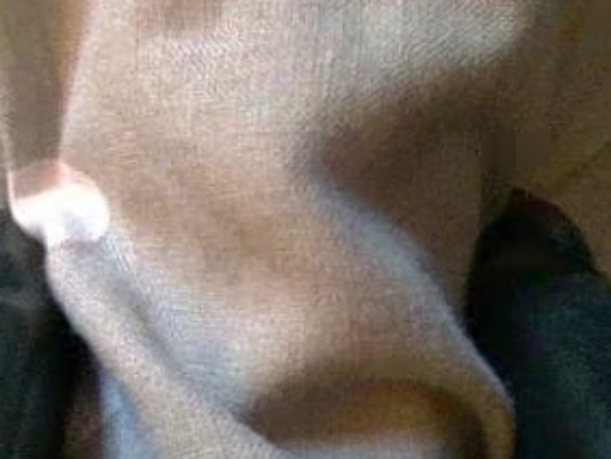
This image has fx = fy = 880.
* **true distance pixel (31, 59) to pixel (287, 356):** 3.3 cm
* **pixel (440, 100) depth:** 6.3 cm
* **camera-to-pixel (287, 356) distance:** 6.0 cm
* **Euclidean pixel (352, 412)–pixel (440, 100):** 2.3 cm
